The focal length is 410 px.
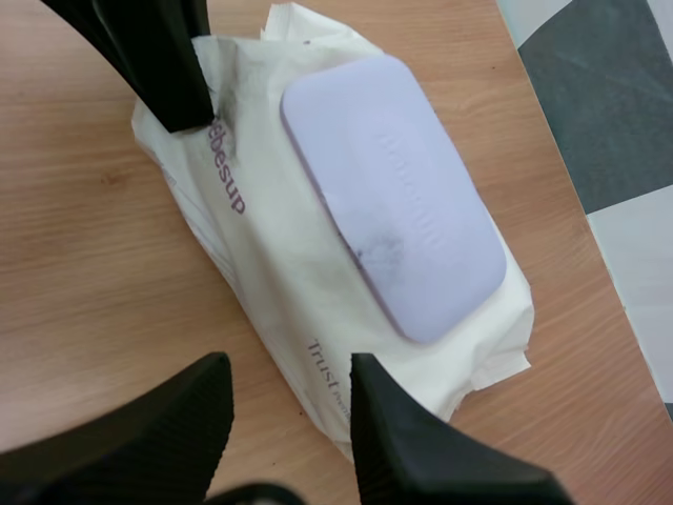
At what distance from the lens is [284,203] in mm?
158

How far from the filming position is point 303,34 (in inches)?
7.57

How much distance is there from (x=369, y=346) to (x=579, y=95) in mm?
289

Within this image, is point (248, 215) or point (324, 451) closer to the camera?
point (248, 215)

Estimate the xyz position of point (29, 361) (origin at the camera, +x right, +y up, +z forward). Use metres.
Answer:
(-0.129, -0.044, 0.168)

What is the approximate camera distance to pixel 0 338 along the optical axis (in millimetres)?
166

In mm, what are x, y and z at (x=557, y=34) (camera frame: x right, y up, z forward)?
(173, 176, 319)

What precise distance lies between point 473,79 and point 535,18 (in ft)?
0.25

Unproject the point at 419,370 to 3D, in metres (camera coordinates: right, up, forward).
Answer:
(0.032, -0.046, 0.163)

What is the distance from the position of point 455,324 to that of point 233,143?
4.58 inches

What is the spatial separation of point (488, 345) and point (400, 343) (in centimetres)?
5.0

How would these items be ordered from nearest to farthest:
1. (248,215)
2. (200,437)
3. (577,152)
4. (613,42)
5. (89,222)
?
(200,437), (248,215), (89,222), (613,42), (577,152)

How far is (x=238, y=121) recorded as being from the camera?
0.16 metres

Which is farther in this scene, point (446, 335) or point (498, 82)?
point (498, 82)

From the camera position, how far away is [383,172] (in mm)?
170

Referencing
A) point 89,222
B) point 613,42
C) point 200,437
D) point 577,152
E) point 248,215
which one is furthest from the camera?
point 577,152

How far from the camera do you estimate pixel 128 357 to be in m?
0.18

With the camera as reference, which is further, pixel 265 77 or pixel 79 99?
pixel 79 99

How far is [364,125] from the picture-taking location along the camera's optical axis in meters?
0.17

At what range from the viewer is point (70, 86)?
0.657 ft

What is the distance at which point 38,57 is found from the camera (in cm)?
19.7

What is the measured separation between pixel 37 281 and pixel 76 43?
0.405 ft

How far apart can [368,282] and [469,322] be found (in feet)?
0.17
